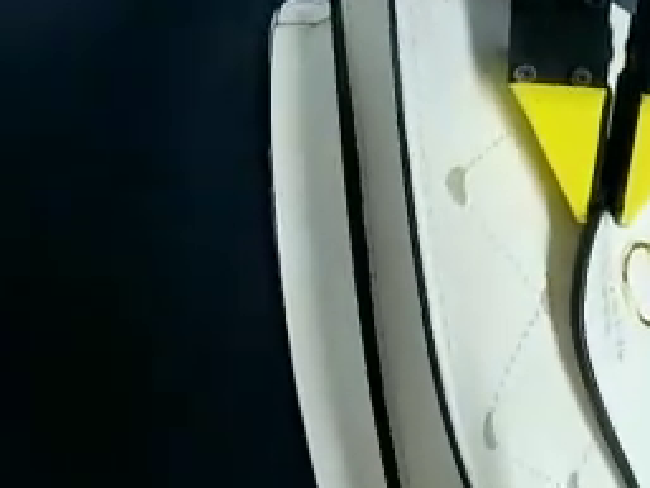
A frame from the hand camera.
> How far back from the lens is the spot at (x=233, y=140)? Tell me briefly.
I'd say 5.7 inches.
> depth of the bag @ (x=476, y=261)
Tell me briefly.
The depth is 4.3 inches.
> Need the farther of the spot at (x=582, y=238) and the spot at (x=534, y=49) from the camera. Tell me briefly.
It's the spot at (x=582, y=238).
> Could you figure out which of the spot at (x=117, y=6) and the spot at (x=643, y=34) is farther away? Tell me briefly.
The spot at (x=117, y=6), it's more distant.
> What's the length of the vector from the bag @ (x=476, y=261) to the spot at (x=264, y=436)? Tell me briefly.
I get 2.6 inches.
> depth from camera for the spot at (x=264, y=436)
Tell me briefly.
Its depth is about 5.0 inches.
> I want to know how far the spot at (x=183, y=259) is from the camera. Tell me briefly.
I'd say 5.1 inches.
